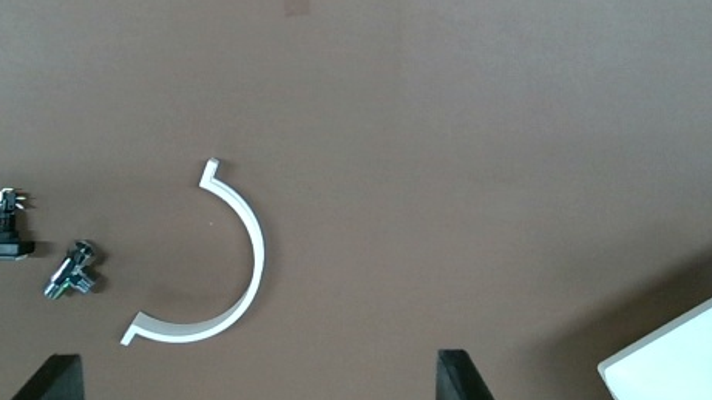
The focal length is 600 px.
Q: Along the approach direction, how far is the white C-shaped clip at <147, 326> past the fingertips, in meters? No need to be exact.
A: I'd say 0.39 m.
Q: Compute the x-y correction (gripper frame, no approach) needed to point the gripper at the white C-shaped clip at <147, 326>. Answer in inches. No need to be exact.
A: To line the gripper up with the white C-shaped clip at <147, 326> in its own frame, it should move 5 in left and 6 in down.
